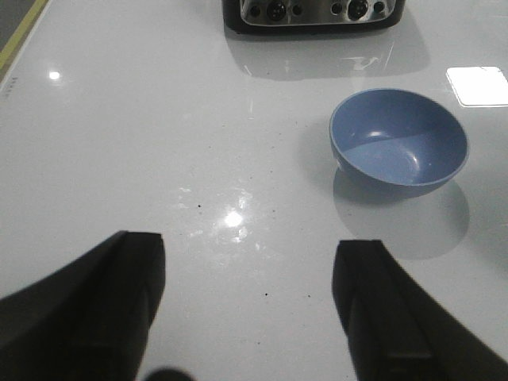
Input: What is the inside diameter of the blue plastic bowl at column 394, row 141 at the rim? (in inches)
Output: 5.1
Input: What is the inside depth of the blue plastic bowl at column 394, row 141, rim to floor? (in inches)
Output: 2.1
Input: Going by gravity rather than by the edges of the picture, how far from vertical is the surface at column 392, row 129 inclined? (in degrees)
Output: 39
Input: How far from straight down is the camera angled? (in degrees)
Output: 35
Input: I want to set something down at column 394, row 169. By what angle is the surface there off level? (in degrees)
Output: 3
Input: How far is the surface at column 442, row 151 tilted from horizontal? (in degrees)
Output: 64
